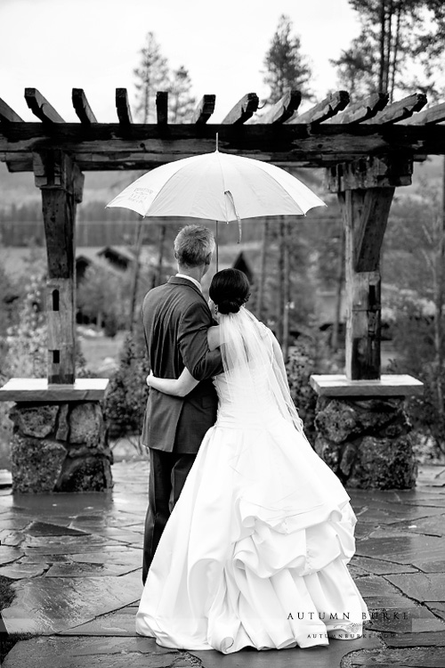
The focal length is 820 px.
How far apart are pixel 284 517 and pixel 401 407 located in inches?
130

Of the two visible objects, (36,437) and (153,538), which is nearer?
(153,538)

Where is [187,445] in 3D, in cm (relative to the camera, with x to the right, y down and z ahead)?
(-17, 54, 398)

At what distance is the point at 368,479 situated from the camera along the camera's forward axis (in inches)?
265

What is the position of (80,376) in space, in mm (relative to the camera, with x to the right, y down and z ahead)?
(-1772, 528, 10234)

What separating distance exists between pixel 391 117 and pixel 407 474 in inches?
114

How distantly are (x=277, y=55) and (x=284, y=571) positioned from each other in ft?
56.6

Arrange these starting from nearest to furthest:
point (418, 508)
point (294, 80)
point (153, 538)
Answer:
point (153, 538) → point (418, 508) → point (294, 80)

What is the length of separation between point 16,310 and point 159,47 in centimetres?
807

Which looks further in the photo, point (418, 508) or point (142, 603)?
point (418, 508)

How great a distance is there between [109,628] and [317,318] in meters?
21.0

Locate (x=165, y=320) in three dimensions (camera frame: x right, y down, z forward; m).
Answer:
(-0.28, -0.07, 4.02)

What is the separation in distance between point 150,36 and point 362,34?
25.3 feet

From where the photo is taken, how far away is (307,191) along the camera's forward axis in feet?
14.1

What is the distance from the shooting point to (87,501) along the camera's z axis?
6387mm

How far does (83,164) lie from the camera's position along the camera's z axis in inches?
254

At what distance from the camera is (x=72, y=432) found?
6.64 m

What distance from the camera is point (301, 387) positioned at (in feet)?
28.1

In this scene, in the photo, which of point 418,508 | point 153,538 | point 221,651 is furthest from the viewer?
point 418,508

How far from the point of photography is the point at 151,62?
862 inches

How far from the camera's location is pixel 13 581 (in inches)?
183

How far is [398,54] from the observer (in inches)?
625

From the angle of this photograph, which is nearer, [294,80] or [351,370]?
[351,370]
